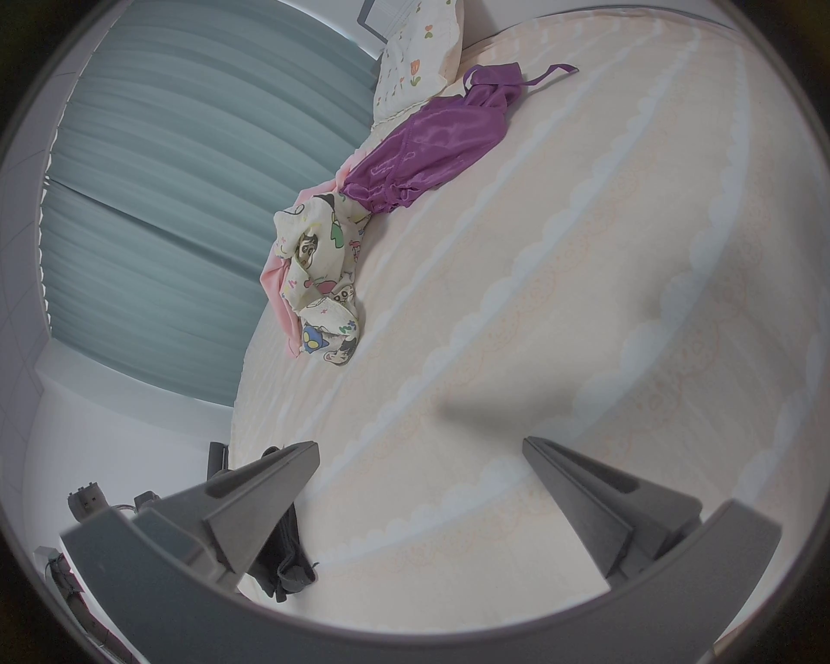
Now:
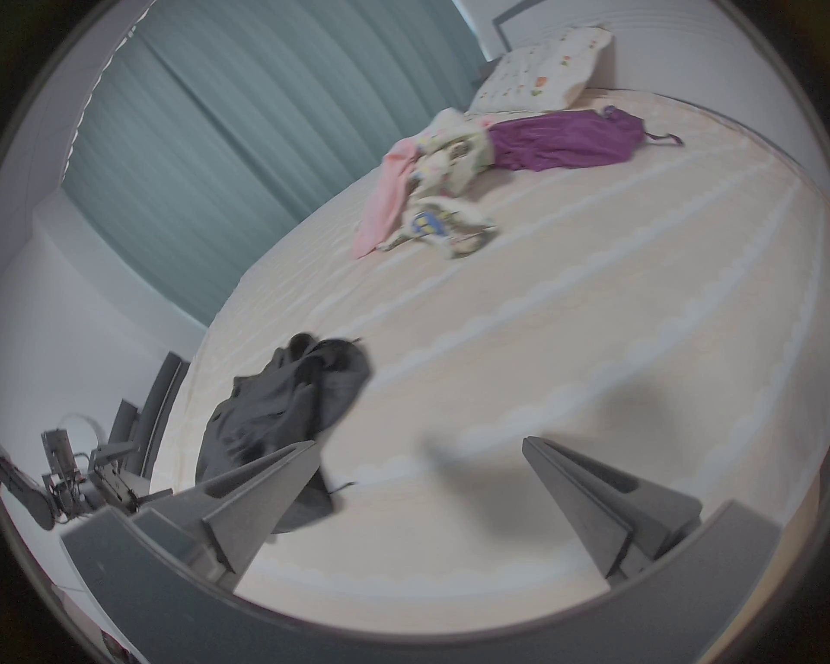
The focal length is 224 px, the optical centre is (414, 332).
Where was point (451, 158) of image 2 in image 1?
[305, 262]
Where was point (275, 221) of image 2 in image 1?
[253, 296]
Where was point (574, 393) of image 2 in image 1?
[405, 533]
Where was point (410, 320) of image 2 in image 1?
[321, 439]
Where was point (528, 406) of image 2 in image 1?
[379, 534]
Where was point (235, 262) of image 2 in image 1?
[235, 344]
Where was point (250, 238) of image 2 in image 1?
[239, 319]
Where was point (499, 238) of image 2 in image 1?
[365, 337]
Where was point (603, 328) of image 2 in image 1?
[429, 470]
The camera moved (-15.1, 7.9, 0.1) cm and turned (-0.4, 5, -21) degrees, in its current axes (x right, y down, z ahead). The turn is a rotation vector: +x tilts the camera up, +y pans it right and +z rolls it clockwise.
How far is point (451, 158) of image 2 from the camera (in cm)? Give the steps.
In image 1: (305, 262)
Lens distortion: too large to triangulate
Depth by eye ≈ 22.3 cm
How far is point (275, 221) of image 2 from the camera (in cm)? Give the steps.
In image 1: (253, 296)
Lens distortion: too large to triangulate
Depth by eye ≈ 137.2 cm
